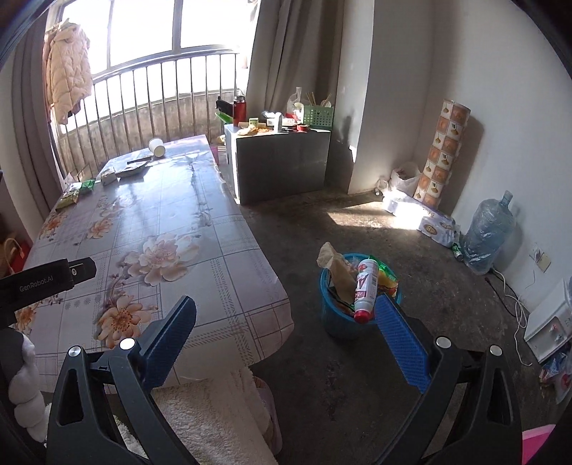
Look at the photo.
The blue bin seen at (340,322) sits 58.2 cm from the camera.
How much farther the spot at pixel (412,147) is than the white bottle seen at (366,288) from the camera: 80.7 cm.
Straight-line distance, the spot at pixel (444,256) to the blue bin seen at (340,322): 86.3 cm.
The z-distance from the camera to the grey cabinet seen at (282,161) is 116.9 cm.
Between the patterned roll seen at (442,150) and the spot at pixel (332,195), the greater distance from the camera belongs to the spot at pixel (332,195).
